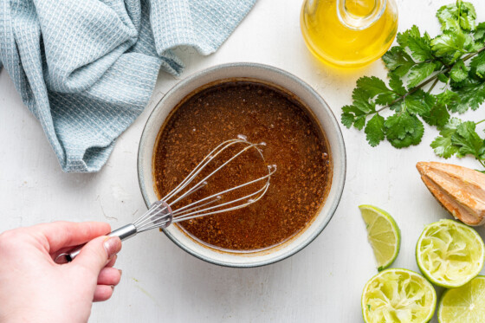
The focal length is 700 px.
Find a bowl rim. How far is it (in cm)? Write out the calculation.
Location: (339, 144)
Edge pixels: (185, 78), (313, 239)
Span in pixels = sqrt((313 - 185)^2 + (239 - 78)^2) = 206 px
True span ≈ 14.9 cm
Depth = focal length * true span / span in pixels = 700 * 14.9 / 206 = 50.6 cm
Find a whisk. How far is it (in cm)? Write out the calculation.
Location: (187, 189)
Edge pixels: (55, 261), (263, 161)
Span in pixels = sqrt((263 - 55)^2 + (261 - 161)^2) = 231 px
True span ≈ 17.2 cm
Depth = focal length * true span / span in pixels = 700 * 17.2 / 231 = 52.1 cm
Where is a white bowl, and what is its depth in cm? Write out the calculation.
Location: (276, 80)
Edge pixels: (190, 77), (304, 247)
Span in pixels = sqrt((304 - 190)^2 + (247 - 77)^2) = 205 px
True span ≈ 15.0 cm
Depth = focal length * true span / span in pixels = 700 * 15.0 / 205 = 51.2 cm
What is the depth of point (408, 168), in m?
0.560
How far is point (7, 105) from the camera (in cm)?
55.3
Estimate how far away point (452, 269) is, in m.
0.551
